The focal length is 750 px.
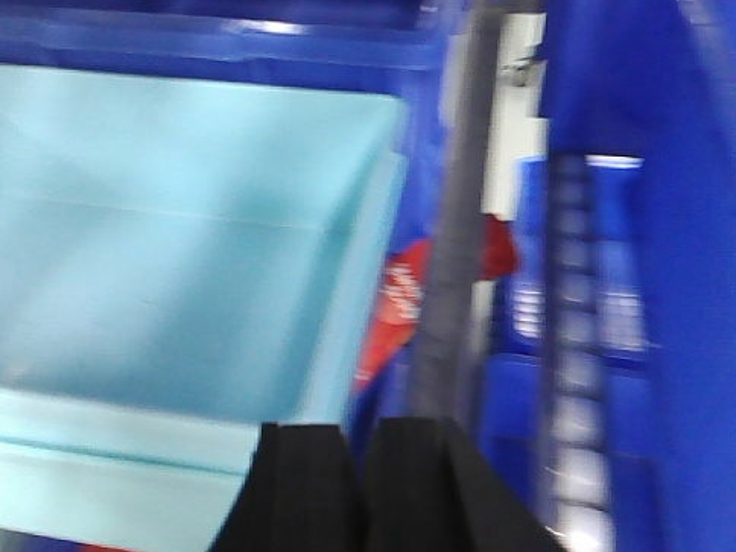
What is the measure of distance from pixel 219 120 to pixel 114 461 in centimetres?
23.6

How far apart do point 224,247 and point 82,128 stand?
0.386ft

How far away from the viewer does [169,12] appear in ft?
2.59

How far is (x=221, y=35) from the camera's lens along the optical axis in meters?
0.43

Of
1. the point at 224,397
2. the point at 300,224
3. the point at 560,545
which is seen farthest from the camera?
the point at 300,224

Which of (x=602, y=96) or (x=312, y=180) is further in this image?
(x=602, y=96)

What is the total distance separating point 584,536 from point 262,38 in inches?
12.79

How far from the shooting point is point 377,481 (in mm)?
103

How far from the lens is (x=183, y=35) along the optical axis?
17.29 inches

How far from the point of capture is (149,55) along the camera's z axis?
45.3cm

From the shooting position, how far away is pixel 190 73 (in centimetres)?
45.7

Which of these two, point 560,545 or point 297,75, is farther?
point 297,75

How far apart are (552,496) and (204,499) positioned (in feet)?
0.67

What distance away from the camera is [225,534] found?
90mm

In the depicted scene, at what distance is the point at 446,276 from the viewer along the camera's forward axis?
508mm

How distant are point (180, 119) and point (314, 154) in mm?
86

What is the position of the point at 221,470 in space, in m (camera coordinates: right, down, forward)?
(-0.056, 0.075, 0.288)

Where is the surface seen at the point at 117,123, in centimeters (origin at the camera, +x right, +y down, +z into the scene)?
(-15.7, -9.6, 47.0)

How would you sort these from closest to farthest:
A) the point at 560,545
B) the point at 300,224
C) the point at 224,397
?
the point at 560,545 → the point at 224,397 → the point at 300,224

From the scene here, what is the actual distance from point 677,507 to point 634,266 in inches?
8.13

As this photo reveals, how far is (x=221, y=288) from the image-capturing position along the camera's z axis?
44.6cm

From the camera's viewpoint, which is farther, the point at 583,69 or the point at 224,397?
the point at 583,69

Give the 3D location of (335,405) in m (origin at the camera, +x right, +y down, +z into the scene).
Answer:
(-0.012, 0.049, 0.284)
